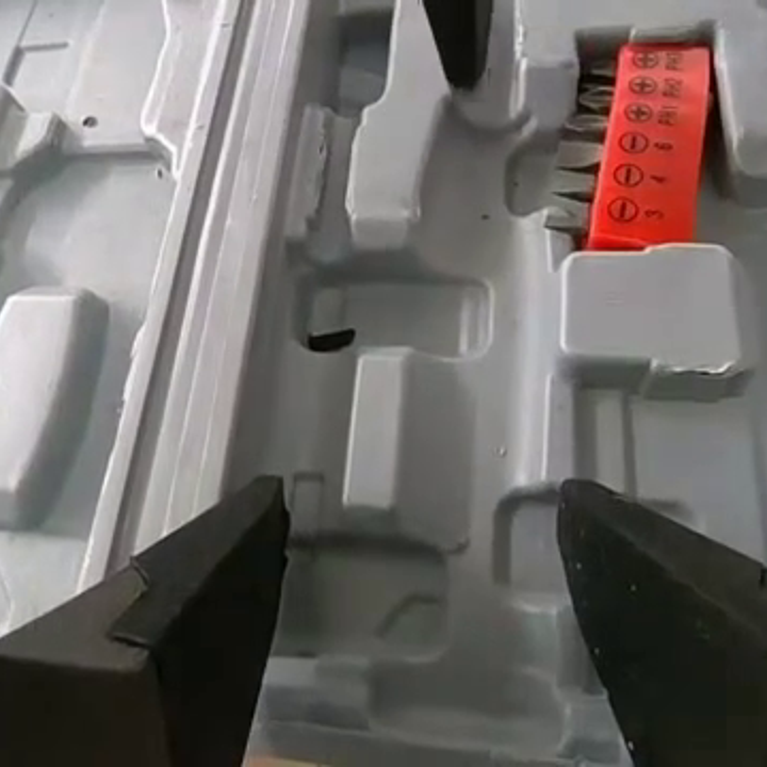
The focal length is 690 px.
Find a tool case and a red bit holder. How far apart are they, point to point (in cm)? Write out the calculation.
Tool case: at (226, 331), depth ≈ 11.0 cm
Red bit holder: at (661, 99), depth ≈ 12.2 cm
Offset across the image ≈ 8.6 cm
Depth offset = 12.2 - 11.0 = 1.2 cm
Straight-line distance = √(offset across the image² + depth offset²) = √(8.6² + 1.2²) = 8.7 cm
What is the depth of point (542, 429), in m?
0.109
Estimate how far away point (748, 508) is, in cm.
10.4
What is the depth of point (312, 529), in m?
0.111
